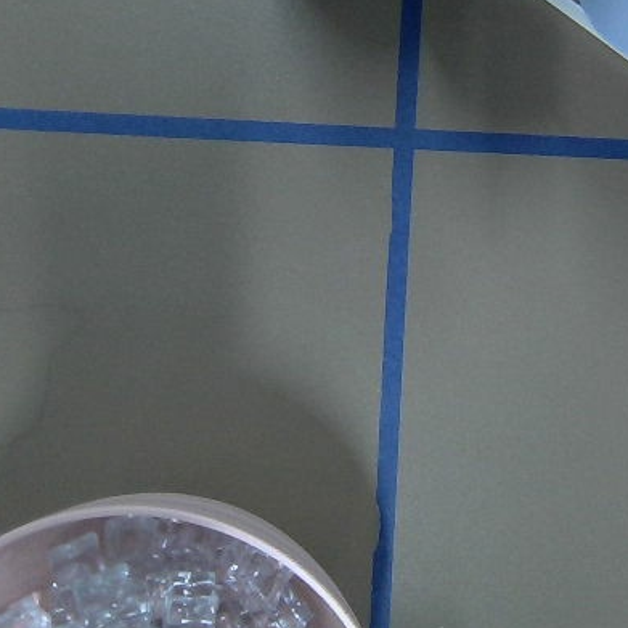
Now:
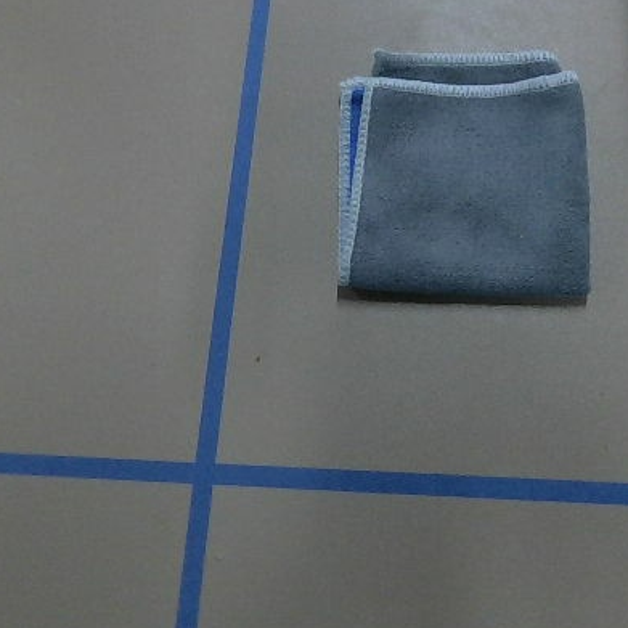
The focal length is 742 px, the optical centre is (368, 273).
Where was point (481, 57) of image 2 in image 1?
out of view
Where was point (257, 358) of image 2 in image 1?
out of view
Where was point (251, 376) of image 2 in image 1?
out of view
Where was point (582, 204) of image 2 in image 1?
out of view
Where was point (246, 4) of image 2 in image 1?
out of view
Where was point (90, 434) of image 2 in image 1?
out of view
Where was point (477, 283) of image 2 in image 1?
out of view
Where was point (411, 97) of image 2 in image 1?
out of view
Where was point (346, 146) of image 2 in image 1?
out of view
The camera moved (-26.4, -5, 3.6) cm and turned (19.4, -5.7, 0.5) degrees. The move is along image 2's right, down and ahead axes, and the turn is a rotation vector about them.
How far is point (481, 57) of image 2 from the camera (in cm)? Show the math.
Same point in image 1: out of view, so can't triangulate
Estimated depth ≈ 40.2 cm
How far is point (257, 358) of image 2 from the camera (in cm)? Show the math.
Same point in image 1: out of view, so can't triangulate
Estimated depth ≈ 37.4 cm
